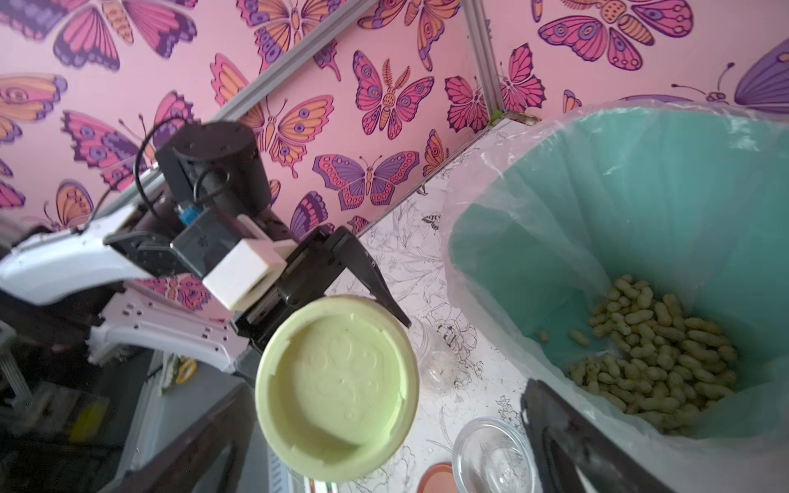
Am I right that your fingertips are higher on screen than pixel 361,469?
yes

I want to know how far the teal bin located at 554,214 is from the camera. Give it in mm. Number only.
289

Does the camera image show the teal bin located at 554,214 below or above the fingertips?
above

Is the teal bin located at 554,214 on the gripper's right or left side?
right

